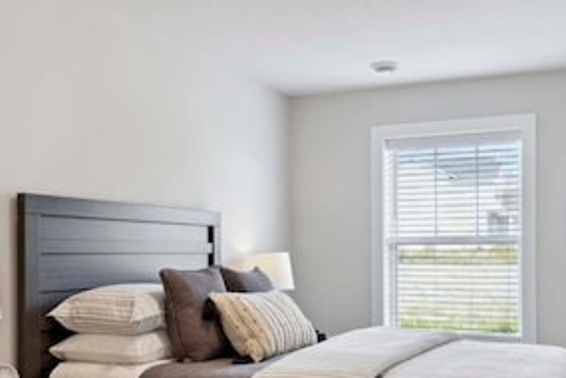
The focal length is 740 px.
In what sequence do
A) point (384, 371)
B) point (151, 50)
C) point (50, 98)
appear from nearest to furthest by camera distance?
point (384, 371), point (50, 98), point (151, 50)

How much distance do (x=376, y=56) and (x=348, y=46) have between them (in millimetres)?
279

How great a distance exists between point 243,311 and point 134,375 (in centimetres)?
58

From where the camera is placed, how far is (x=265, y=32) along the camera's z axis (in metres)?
4.19

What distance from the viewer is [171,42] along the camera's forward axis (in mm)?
4291

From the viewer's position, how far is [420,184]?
5.40 metres

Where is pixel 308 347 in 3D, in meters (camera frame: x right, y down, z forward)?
(0.12, 0.74, 3.42)

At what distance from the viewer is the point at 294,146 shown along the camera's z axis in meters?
5.77

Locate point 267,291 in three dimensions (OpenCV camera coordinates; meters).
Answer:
(-0.08, 0.54, 3.81)

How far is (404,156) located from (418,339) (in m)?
2.24

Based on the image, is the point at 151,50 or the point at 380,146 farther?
the point at 380,146

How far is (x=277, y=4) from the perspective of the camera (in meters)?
3.75

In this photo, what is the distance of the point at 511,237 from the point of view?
199 inches

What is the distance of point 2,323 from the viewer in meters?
3.01

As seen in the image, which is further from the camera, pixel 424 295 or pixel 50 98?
pixel 424 295

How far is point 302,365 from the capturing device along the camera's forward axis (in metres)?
2.69

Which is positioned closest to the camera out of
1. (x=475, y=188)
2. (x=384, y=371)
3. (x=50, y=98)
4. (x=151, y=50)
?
(x=384, y=371)

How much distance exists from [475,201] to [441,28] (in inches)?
61.1

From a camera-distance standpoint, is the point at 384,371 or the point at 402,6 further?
the point at 402,6

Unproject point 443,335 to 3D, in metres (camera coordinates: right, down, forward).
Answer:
(0.83, 0.76, 3.76)

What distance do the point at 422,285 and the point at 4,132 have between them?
325cm

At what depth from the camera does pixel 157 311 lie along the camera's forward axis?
3.19 m

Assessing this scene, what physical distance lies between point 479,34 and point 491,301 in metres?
1.90
